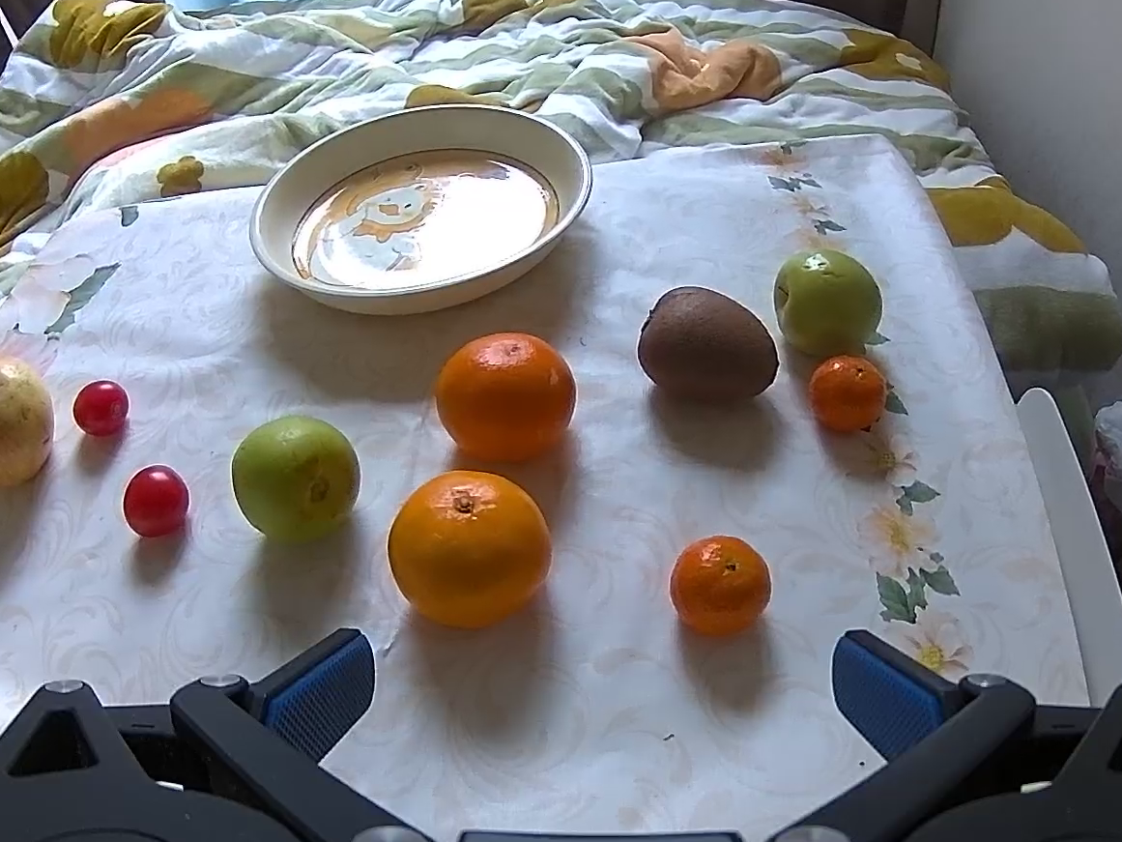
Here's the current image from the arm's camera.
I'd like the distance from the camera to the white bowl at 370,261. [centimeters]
38.1
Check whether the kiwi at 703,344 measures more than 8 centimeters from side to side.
No
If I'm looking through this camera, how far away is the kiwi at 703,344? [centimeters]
31.0
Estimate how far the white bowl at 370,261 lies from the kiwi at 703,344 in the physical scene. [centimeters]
19.8
